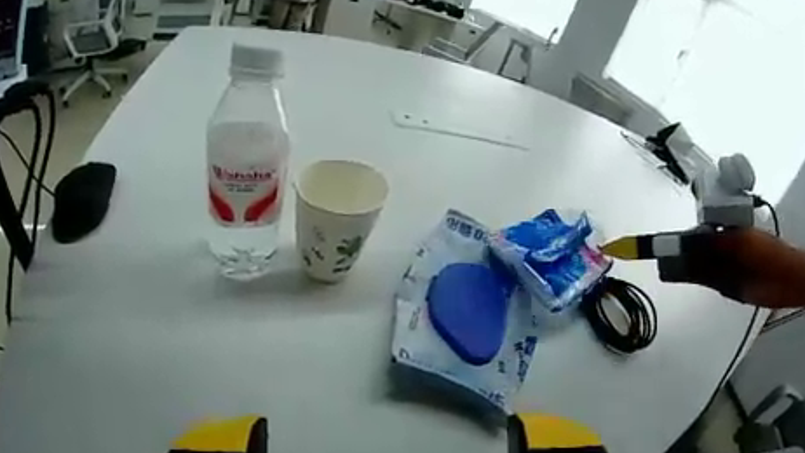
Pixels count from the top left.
[request] If I drag the black mouse @ (82, 197) straight away from the cup @ (340, 194), which way does it move in the image, left or right?
[reply] Left
[request] Is this statement false or true: the cup @ (340, 194) is not to the right of the black mouse @ (82, 197)?
[reply] False
